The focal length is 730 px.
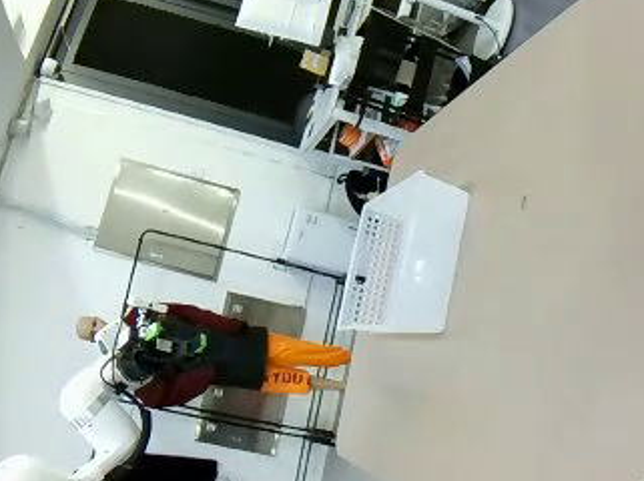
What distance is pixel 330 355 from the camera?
3.967 m

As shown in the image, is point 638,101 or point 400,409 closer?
point 638,101

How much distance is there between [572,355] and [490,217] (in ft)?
0.942

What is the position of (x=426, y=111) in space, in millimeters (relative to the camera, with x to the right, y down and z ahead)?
(474, -604, 3336)

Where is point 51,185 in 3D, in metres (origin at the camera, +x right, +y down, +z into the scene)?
(-1.671, -0.349, 4.284)

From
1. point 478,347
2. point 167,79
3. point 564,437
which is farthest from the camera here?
point 167,79

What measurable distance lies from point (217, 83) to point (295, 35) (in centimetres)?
141.6

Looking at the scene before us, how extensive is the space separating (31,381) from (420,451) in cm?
374.9

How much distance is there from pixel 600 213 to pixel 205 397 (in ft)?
12.857

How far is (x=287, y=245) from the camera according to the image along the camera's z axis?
4.425 meters

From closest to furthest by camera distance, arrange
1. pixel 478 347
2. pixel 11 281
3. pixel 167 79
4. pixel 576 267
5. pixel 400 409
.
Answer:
pixel 576 267 < pixel 478 347 < pixel 400 409 < pixel 11 281 < pixel 167 79

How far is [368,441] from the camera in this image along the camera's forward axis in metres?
1.102

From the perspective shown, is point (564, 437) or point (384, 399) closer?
point (564, 437)

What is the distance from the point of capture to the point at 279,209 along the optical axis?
455.3 centimetres

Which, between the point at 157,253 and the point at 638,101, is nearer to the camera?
the point at 638,101

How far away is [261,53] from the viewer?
4.668 m

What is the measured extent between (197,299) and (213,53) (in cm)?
157.4

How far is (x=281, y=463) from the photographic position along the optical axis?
4340 millimetres

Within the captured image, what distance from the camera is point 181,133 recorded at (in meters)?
4.496

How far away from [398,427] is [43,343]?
363.7 cm

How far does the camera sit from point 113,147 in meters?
4.397

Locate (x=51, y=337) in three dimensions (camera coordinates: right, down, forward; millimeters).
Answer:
(-1633, 554, 4150)

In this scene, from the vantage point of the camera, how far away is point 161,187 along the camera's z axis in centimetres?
443.3
